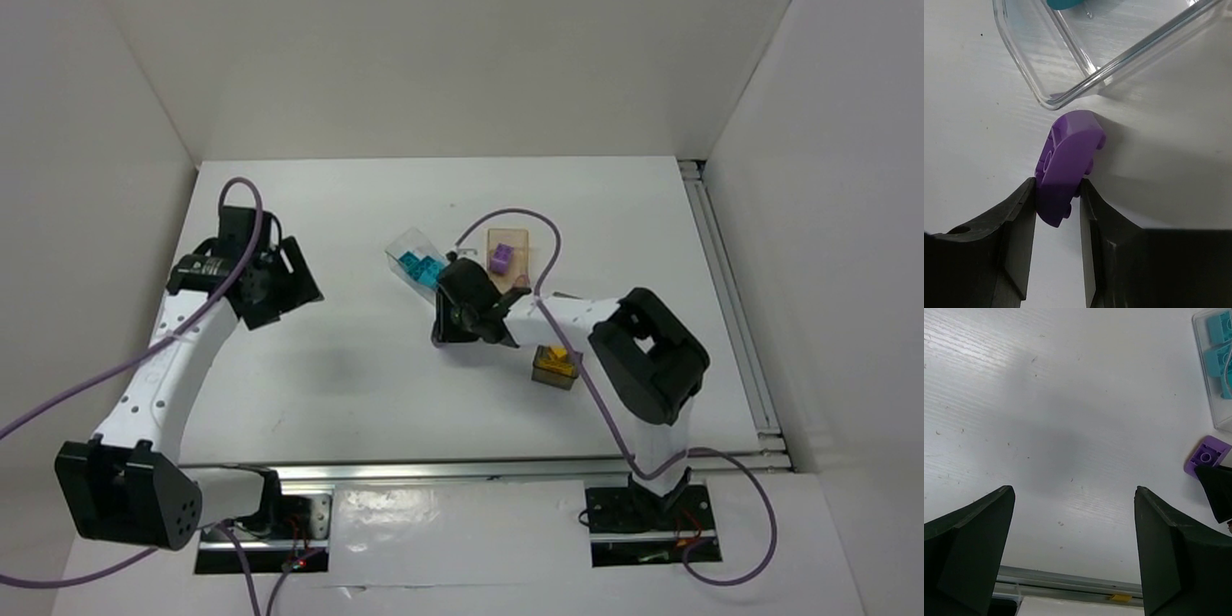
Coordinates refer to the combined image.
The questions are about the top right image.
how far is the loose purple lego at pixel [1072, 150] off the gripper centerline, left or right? 0.8cm right.
